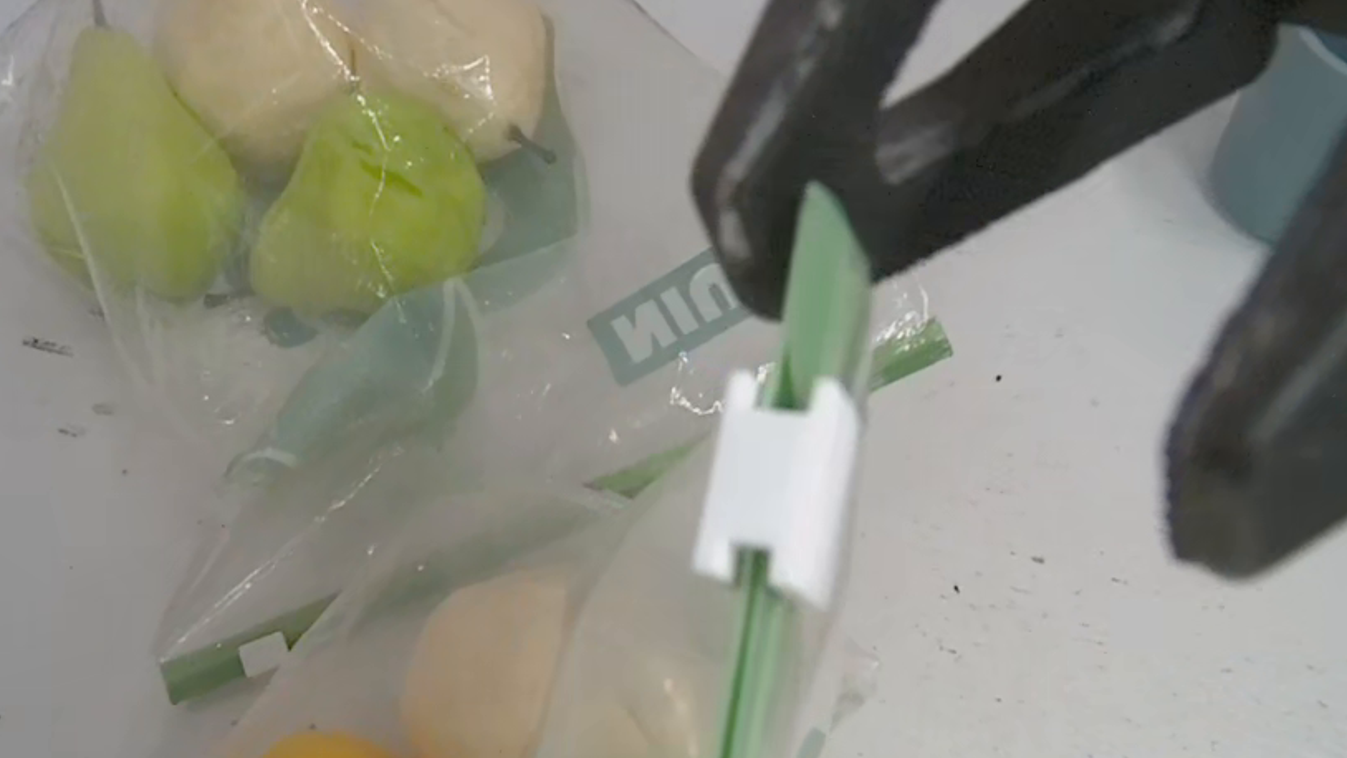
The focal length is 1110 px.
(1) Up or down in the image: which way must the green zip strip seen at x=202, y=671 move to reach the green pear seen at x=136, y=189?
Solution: Up.
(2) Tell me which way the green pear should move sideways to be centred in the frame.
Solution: Right.
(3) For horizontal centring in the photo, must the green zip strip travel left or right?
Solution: Right.
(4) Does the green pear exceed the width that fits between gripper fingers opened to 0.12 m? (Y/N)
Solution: N.
